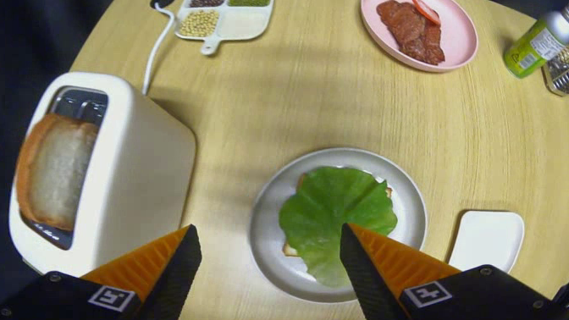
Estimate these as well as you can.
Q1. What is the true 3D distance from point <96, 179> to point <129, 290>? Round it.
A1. 14 cm

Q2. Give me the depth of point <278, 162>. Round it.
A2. 34 cm

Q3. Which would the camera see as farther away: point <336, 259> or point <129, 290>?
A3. point <336, 259>

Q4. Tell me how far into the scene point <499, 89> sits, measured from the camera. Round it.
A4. 34 cm

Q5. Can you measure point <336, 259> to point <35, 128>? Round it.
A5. 33 cm

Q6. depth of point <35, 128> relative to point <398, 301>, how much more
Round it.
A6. 9 cm

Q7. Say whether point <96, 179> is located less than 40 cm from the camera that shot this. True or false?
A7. true

